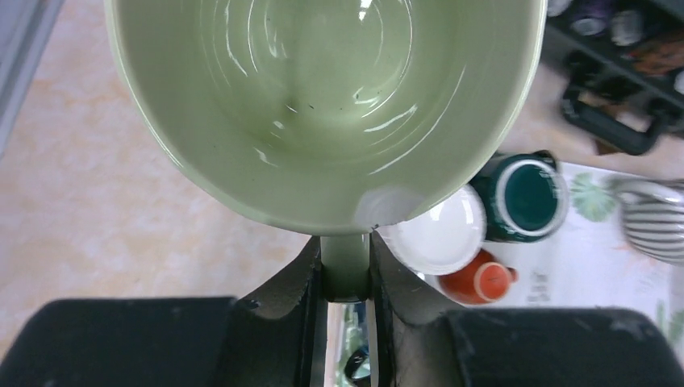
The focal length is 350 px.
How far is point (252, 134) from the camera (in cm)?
11.2
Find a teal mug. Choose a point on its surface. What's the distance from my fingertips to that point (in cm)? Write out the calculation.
Where the fingertips would meet: pixel (347, 238), depth ≈ 14.9 cm
Teal mug: pixel (519, 183), depth ≈ 31.1 cm
Ahead = object depth - fingertip depth = 31.1 - 14.9 = 16.2 cm
Right of the fingertips ≈ 15.4 cm
Down from the fingertips ≈ -2.8 cm
Total distance = √(ahead² + right² + down²) = √(16.2² + 15.4² + (-2.8)²) = 22.5 cm
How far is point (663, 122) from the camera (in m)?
0.401
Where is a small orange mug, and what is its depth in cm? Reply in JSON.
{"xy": [478, 285], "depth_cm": 32.9}
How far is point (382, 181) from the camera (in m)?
0.101
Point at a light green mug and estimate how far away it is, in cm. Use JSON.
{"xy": [328, 106], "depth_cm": 13.1}
